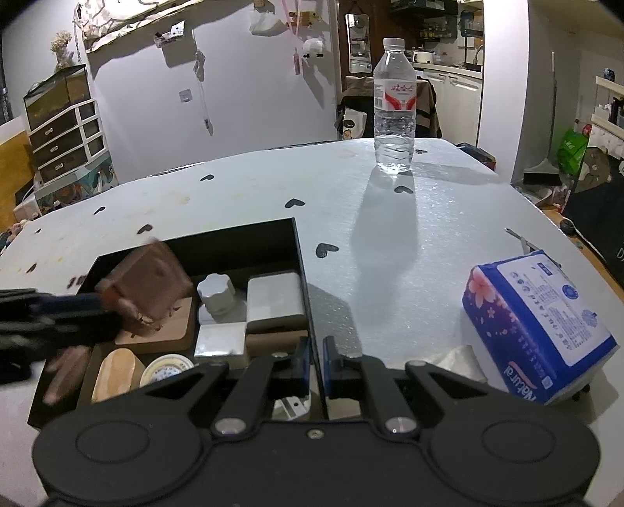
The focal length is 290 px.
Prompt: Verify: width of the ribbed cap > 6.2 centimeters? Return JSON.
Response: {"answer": false}

